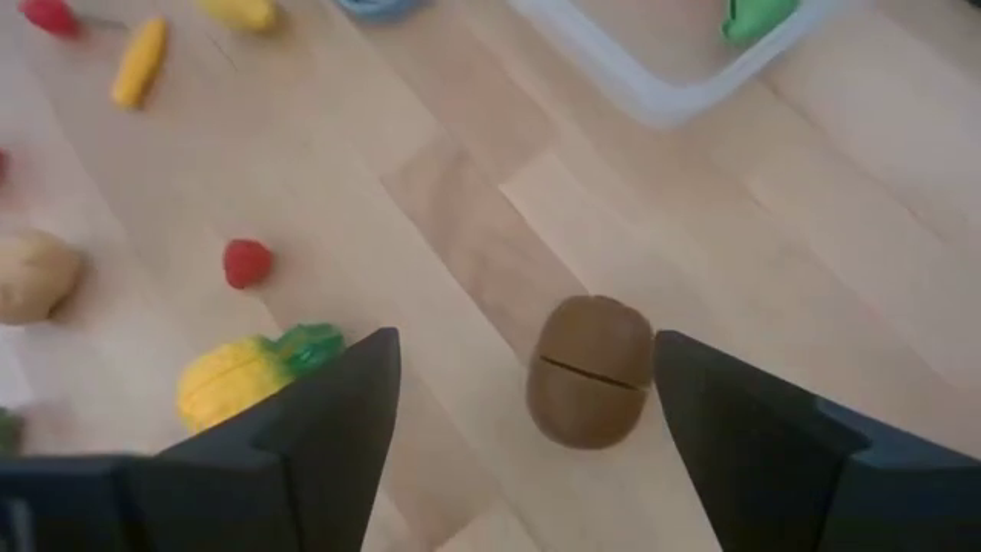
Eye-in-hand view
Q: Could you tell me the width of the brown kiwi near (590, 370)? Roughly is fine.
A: approximately 5cm
